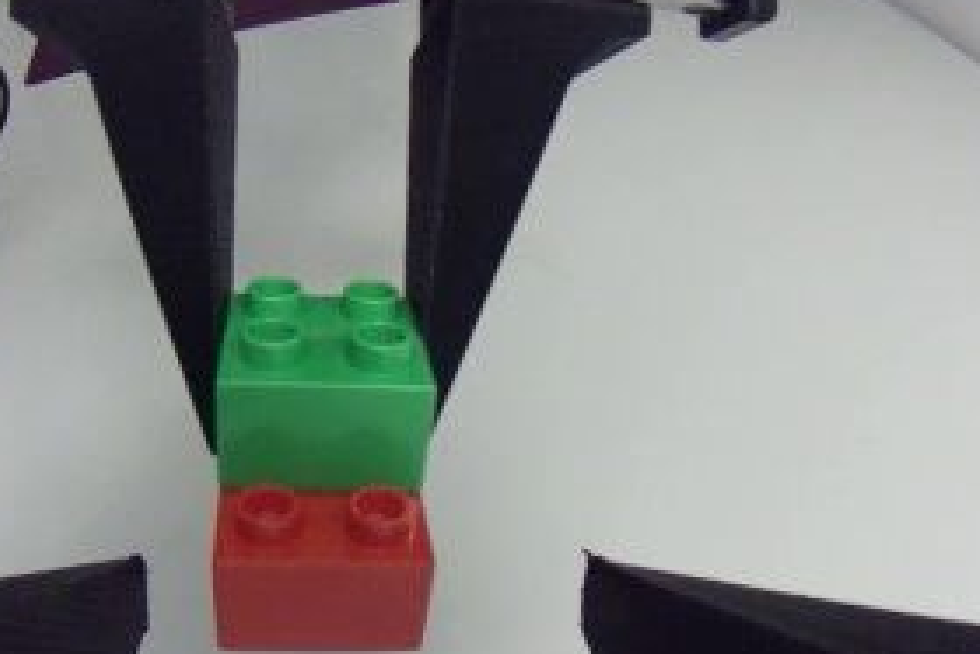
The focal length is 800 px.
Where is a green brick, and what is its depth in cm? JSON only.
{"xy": [323, 358], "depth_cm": 11.8}
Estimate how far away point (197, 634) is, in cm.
27.0
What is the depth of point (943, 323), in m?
0.342
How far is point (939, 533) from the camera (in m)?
0.262
